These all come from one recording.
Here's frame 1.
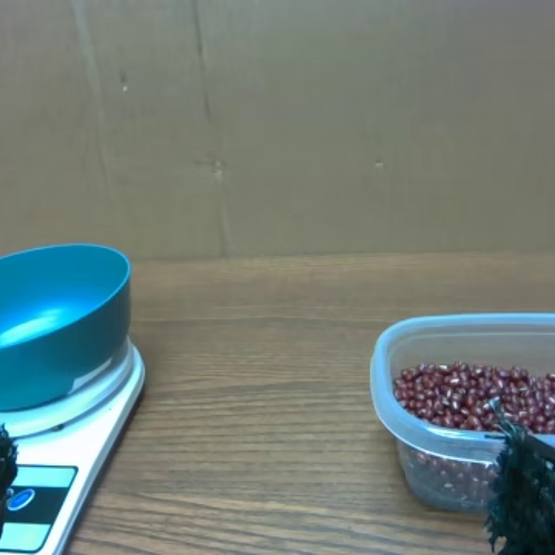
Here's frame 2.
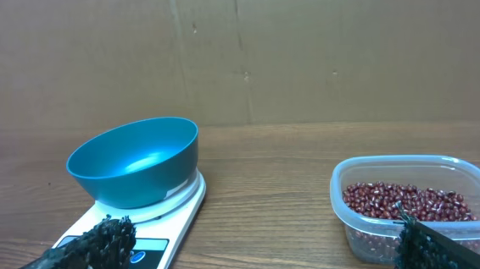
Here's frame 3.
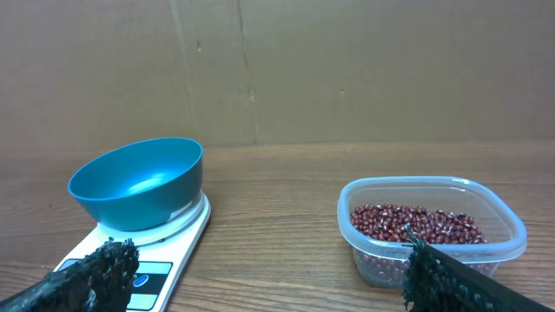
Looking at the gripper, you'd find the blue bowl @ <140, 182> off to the left in this shot.
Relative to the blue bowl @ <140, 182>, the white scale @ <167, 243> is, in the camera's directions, 7.8 cm right, 6.5 cm down and 9.4 cm back.
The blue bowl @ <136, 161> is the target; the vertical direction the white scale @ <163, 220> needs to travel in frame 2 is up.
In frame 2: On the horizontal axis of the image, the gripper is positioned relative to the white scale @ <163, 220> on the right.
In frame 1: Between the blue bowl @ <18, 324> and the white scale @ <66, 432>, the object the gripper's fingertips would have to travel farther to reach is the blue bowl.
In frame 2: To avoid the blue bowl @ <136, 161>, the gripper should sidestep right.
